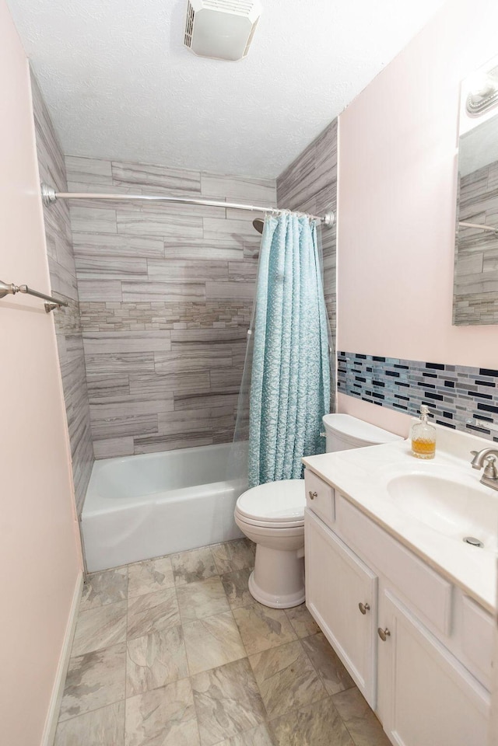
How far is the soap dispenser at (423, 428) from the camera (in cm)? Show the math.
Endpoints: (423, 404), (423, 459)
True size ≈ 20.0 cm
Size in the image = 459 − 404 = 55 px
Focal length ≈ 350 px
Distance from the camera = focal length × true size / size in the image = 350 × 20.0 / 55 = 127.3 cm
